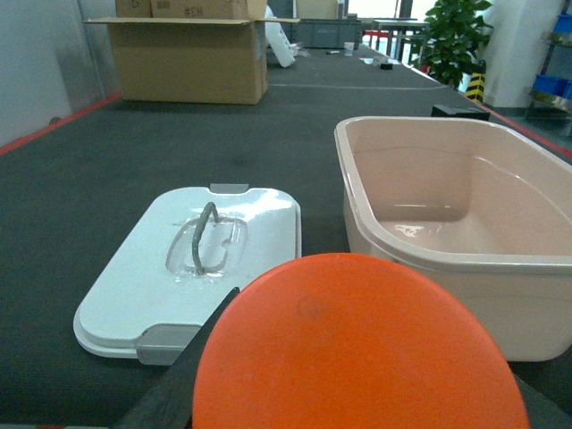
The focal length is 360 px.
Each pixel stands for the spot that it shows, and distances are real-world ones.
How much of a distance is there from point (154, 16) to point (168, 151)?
58.0 centimetres

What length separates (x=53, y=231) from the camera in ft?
1.73

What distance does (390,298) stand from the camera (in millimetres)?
76

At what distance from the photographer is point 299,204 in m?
0.60

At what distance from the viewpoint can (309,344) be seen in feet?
0.23

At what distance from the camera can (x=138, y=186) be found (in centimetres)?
66.0

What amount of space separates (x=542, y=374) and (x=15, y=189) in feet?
2.69

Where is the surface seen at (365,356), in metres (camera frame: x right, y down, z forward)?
(0.014, 0.026, 0.068)

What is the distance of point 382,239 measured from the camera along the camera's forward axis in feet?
0.80

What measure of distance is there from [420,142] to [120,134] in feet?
2.47

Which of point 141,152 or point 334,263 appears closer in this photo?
point 334,263

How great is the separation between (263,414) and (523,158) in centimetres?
47.5

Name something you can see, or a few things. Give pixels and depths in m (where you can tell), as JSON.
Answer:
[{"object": "large orange round capacitor", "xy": [376, 322], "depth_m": 0.073}, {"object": "lid", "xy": [178, 268], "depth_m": 0.435}, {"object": "box", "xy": [447, 287]}]

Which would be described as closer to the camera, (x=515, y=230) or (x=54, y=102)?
(x=515, y=230)

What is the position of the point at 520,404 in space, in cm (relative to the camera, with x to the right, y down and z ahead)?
(4.1, 3.3, 6.4)

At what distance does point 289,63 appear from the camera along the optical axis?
6.380ft

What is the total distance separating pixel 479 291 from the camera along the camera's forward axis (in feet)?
0.85
